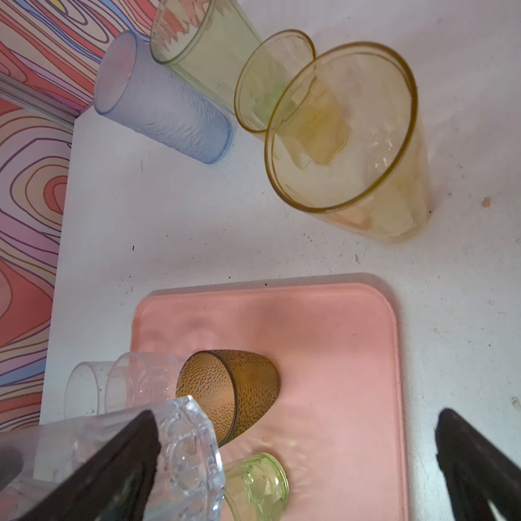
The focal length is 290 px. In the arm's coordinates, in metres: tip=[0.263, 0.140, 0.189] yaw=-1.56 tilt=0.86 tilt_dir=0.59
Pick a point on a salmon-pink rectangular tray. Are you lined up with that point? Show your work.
Salmon-pink rectangular tray: at (324, 331)
Spot straight below the gripper: (405, 366)
Offset right in the picture ≈ -0.071 m
Offset up in the picture ≈ 0.026 m
Picture right, in the arm's axes = (cos(yaw), sin(yaw)) = (cos(-1.56), sin(-1.56)) = (0.011, -1.000)
Picture up, in the arm's axes = (-sin(yaw), cos(yaw)) = (1.000, 0.011)
Move = offset right · picture right + offset up · picture up = -0.071 · (0.011, -1.000) + 0.026 · (1.000, 0.011) = (0.025, 0.071) m
Target = tip + move = (0.263, 0.140) + (0.025, 0.071) = (0.288, 0.211) m
Distance to move = √(0.025² + 0.071²) = 0.075 m
Lined up (within 0.02 m)? 0.075 ≥ 0.02, so no
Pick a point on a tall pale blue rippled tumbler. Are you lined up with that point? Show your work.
Tall pale blue rippled tumbler: at (145, 98)
Spot straight below the gripper: (405, 366)
Offset right in the picture ≈ -0.201 m
Offset up in the picture ≈ 0.240 m
Picture right, in the arm's axes = (cos(yaw), sin(yaw)) = (cos(-1.56), sin(-1.56)) = (0.011, -1.000)
Picture up, in the arm's axes = (-sin(yaw), cos(yaw)) = (1.000, 0.011)
Move = offset right · picture right + offset up · picture up = -0.201 · (0.011, -1.000) + 0.240 · (1.000, 0.011) = (0.238, 0.204) m
Target = tip + move = (0.263, 0.140) + (0.238, 0.204) = (0.501, 0.344) m
Distance to move = √(0.238² + 0.204²) = 0.313 m
Lined up (within 0.02 m)? 0.313 ≥ 0.02, so no
